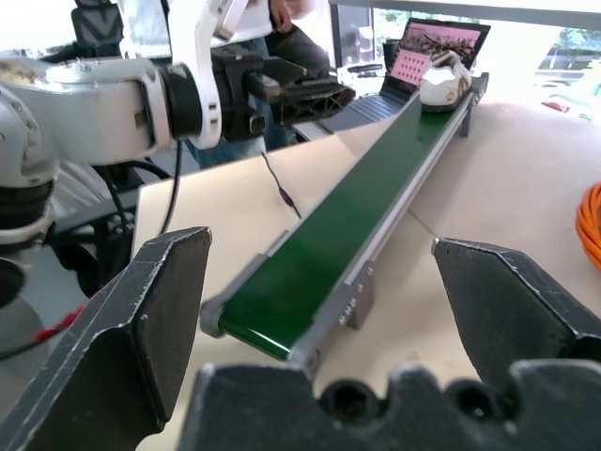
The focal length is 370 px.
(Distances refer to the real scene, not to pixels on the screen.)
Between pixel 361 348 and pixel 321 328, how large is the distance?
7.5 cm

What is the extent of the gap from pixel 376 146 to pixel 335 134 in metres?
0.233

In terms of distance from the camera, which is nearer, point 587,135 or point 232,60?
point 232,60

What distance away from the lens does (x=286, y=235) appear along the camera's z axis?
14.30 inches

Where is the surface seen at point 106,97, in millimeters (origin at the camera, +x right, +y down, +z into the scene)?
(-105, -70, 203)

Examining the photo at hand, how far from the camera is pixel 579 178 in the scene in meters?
0.486

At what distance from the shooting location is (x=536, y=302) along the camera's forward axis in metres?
0.065

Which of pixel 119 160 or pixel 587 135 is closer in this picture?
pixel 119 160

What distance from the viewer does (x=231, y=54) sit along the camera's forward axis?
0.807ft

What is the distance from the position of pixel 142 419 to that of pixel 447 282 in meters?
0.078

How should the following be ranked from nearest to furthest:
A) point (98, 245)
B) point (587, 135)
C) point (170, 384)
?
point (170, 384), point (587, 135), point (98, 245)

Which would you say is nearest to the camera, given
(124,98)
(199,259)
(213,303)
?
(199,259)

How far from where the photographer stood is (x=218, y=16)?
22.7cm

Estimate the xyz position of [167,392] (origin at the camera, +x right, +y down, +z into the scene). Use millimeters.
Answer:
(-24, 31, 68)

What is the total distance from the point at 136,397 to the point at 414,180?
1.311 feet

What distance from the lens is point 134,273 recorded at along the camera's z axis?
0.223ft

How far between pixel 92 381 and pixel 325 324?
23.4 centimetres

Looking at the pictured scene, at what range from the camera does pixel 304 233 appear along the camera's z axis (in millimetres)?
364

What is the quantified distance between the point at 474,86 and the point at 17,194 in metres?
0.652

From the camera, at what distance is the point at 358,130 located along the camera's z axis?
2.382ft

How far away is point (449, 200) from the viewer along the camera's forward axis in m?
0.484

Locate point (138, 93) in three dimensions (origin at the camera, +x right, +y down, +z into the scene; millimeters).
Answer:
(-93, -77, 217)

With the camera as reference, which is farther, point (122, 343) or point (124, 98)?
point (124, 98)
